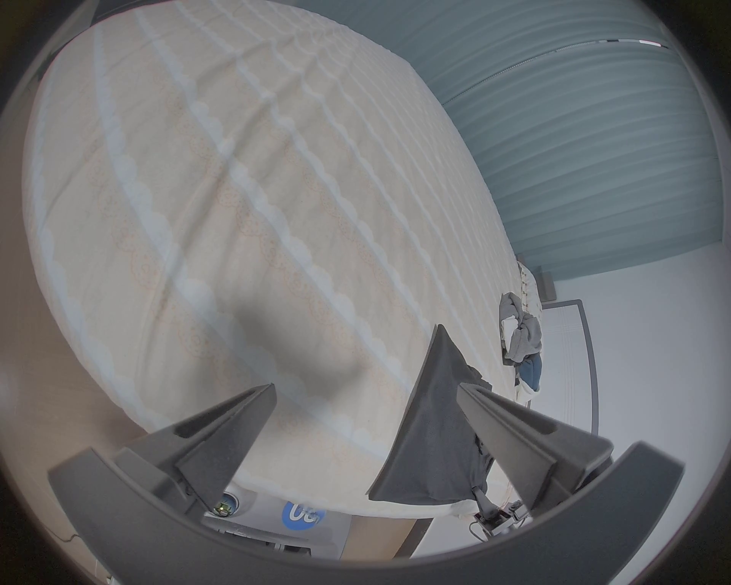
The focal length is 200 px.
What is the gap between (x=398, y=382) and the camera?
196 mm

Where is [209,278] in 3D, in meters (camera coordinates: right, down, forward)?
(-0.093, -0.009, 0.101)

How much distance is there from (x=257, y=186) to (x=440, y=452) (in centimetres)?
35.6

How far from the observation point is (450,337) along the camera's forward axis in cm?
28.9

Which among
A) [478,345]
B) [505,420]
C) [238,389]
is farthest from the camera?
[478,345]

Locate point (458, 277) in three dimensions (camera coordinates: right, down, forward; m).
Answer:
(0.174, -0.028, 0.343)

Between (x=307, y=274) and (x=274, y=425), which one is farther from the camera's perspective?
(x=307, y=274)

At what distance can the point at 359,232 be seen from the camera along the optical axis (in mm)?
194

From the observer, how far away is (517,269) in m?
1.131

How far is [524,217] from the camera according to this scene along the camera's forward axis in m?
1.203

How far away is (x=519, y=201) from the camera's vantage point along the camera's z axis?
114.7 cm

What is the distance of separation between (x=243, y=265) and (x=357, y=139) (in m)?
0.222

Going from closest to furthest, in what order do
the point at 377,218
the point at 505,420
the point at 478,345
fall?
the point at 505,420
the point at 377,218
the point at 478,345

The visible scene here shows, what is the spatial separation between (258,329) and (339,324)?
0.065m

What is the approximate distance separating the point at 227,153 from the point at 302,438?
0.220 m

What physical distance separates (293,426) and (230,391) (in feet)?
0.164

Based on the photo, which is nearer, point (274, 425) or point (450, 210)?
point (274, 425)

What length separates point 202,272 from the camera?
0.322 feet

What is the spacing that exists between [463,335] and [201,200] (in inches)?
15.19

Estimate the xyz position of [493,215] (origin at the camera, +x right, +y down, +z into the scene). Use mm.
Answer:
(648, -385, 840)

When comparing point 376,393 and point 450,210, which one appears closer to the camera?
point 376,393

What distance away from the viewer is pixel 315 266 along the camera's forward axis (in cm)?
15.4

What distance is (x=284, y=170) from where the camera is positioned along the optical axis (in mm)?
146
